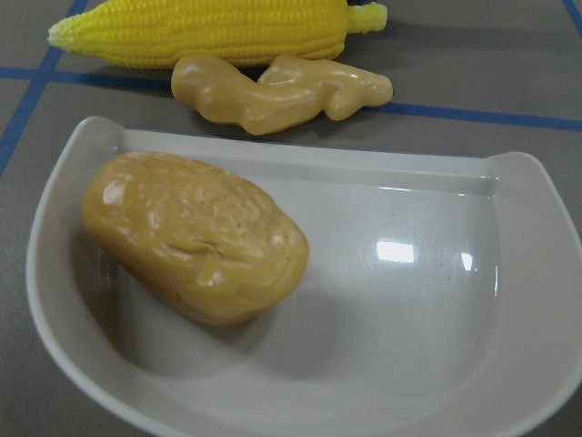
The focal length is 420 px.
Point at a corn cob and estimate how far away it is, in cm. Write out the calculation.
Location: (134, 34)
Endpoints: (49, 34), (346, 34)
Size in pixels = 346 - 49 = 297 px
Real size ≈ 17.5 cm
Distance from the camera = focal length · real size / size in pixels = 420 · 17.5 / 297 = 24.7 cm
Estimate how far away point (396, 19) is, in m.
0.33
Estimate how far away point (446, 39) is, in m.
0.32
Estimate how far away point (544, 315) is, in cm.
18.6
